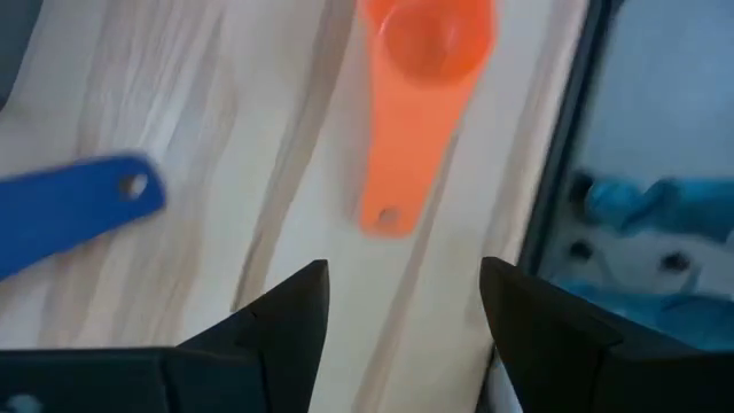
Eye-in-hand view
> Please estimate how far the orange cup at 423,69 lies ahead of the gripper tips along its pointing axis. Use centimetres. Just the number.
9.2
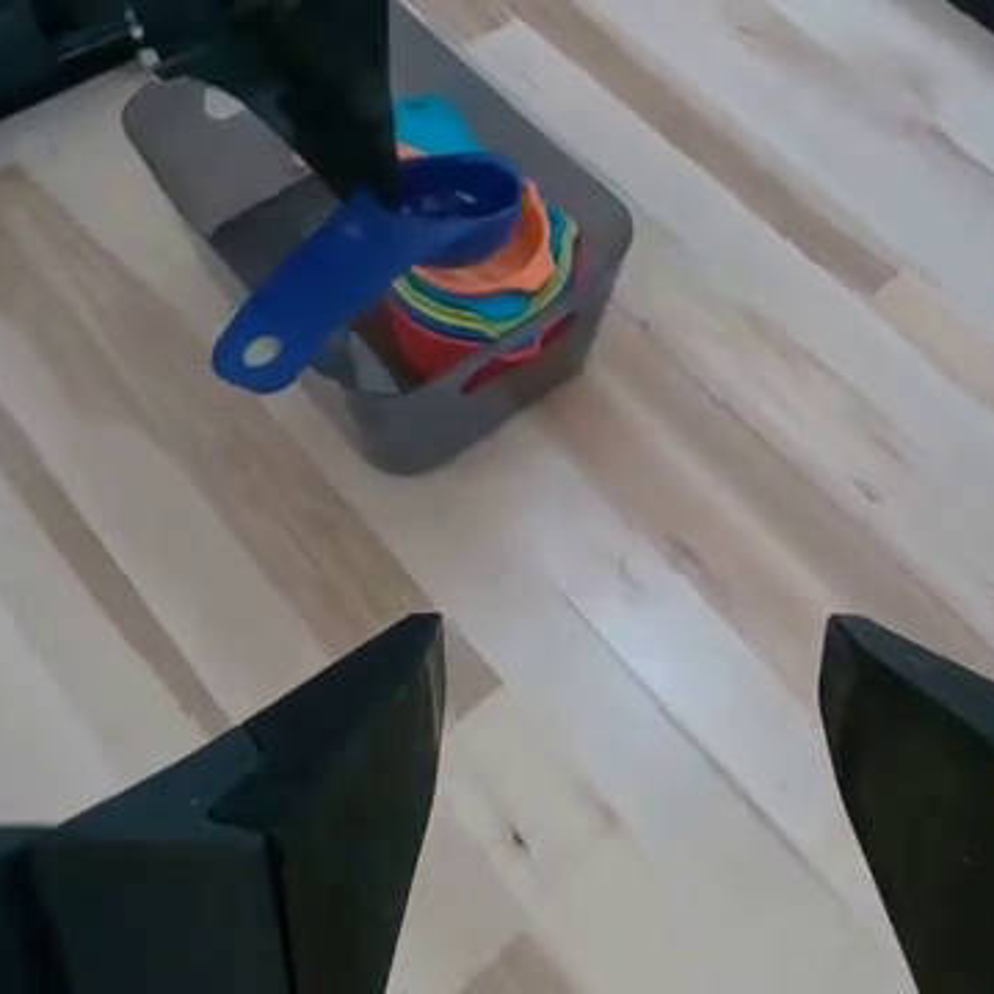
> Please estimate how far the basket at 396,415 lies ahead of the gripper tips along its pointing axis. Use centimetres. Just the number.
24.5
